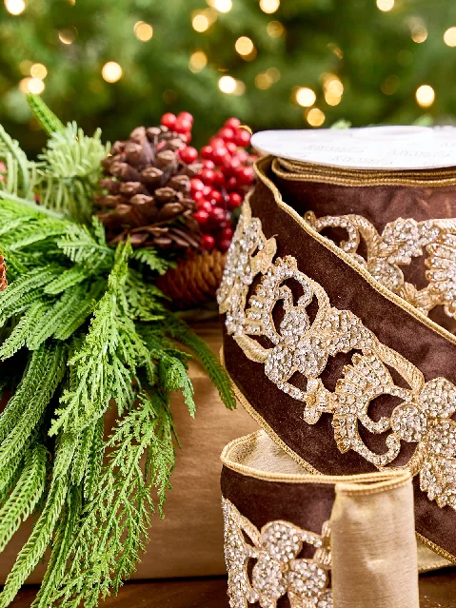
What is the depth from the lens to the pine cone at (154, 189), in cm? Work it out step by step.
Edge pixels: (160, 126), (160, 250)
Physical span across the view ≈ 7.2 cm
Apparent span = 250 − 126 = 124 px
Focal length ≈ 2390 px
Depth = focal length × physical span ÷ apparent span = 2390 × 7.2 ÷ 124 = 138.8 cm
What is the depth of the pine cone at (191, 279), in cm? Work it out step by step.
Edge pixels: (156, 280), (221, 280)
Physical span across the view ≈ 3.8 cm
Apparent span = 221 − 156 = 65 px
Depth = focal length × physical span ÷ apparent span = 2390 × 3.8 ÷ 65 = 139.7 cm
